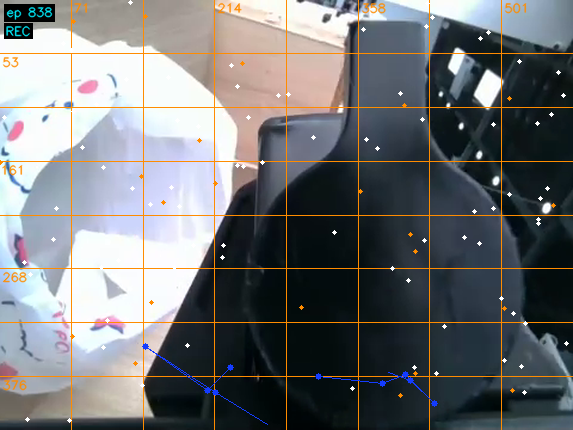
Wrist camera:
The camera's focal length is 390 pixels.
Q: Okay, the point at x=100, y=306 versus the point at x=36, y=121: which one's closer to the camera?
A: the point at x=36, y=121
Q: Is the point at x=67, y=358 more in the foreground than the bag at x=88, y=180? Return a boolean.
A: true
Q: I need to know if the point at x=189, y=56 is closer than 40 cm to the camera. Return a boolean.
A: false
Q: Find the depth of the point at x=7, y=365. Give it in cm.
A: around 32.9 cm
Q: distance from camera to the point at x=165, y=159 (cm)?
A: around 45.3 cm
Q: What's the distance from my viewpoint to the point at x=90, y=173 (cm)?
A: around 43.4 cm
